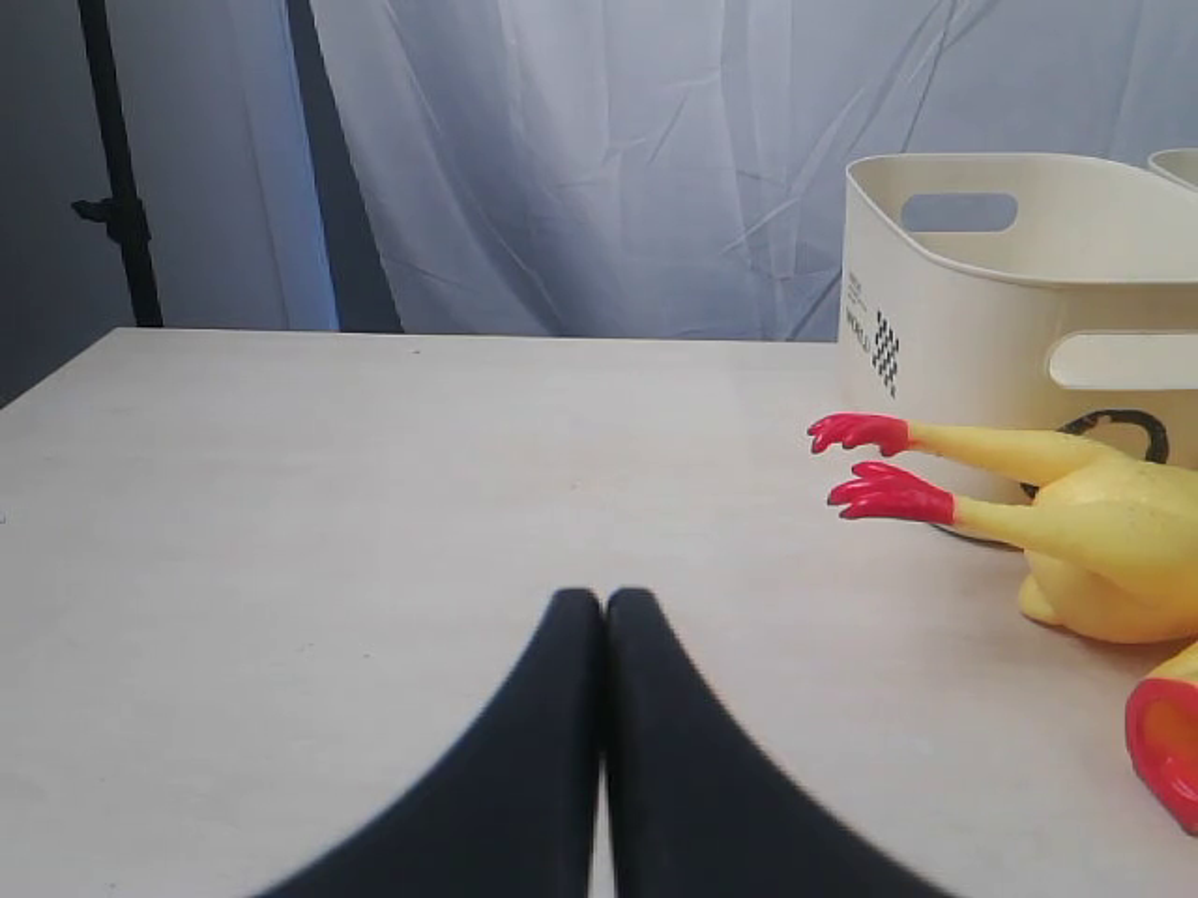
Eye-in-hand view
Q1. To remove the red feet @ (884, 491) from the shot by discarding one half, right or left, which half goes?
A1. right

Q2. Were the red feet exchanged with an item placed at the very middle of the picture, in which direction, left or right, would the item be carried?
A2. right

